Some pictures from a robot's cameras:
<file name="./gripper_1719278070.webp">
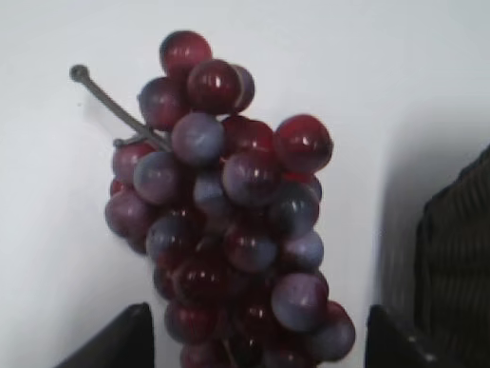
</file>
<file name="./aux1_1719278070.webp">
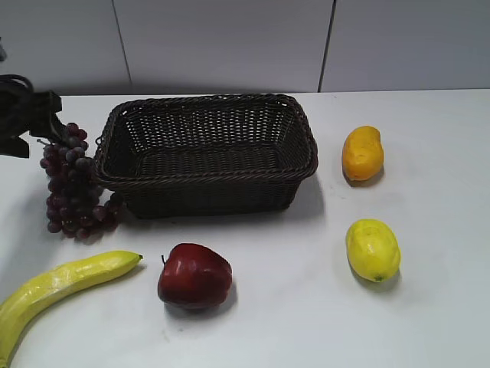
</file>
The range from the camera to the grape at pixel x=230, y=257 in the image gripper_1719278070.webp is 15cm.
